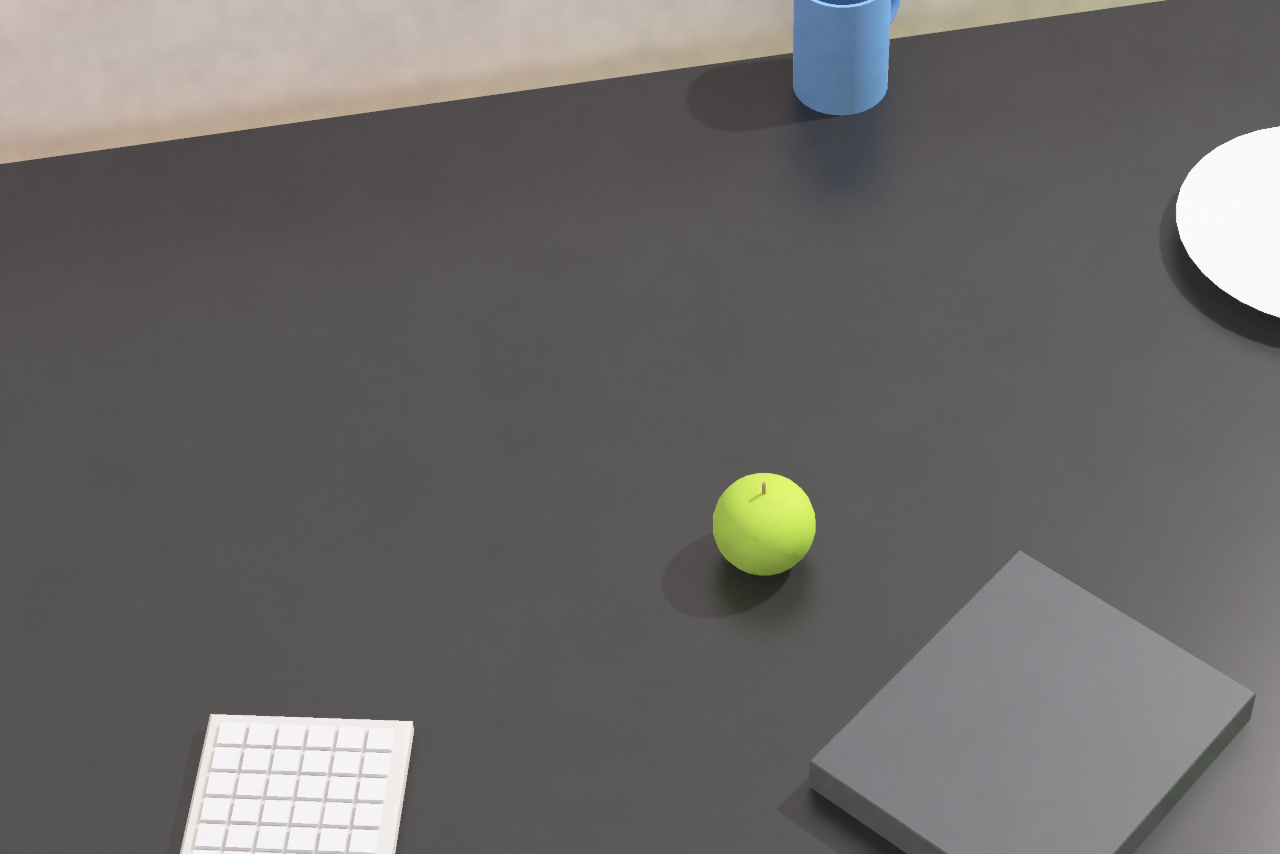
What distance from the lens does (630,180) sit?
6.652 ft

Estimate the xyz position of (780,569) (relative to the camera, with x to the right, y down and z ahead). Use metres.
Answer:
(0.092, 0.093, 1.740)

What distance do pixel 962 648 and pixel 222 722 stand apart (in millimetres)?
471

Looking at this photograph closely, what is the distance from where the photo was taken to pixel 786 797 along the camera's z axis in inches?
64.81

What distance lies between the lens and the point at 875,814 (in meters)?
1.61

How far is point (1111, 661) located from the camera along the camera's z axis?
167.1cm

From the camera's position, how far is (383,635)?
174.3cm

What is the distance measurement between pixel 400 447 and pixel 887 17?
51.2 cm

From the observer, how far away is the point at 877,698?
5.443 feet

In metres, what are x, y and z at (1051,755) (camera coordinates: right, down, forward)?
(0.252, 0.201, 1.625)

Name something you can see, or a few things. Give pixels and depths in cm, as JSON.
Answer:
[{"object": "box", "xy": [1032, 728], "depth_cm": 163.9}]

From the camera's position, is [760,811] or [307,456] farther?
[307,456]

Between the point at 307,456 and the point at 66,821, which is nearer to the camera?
the point at 66,821

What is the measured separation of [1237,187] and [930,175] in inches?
8.99

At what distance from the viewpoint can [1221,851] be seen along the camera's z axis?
1608 mm

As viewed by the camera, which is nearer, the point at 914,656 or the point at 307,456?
the point at 914,656

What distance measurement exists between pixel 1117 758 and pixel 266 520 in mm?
595

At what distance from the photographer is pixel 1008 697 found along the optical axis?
65.19 inches
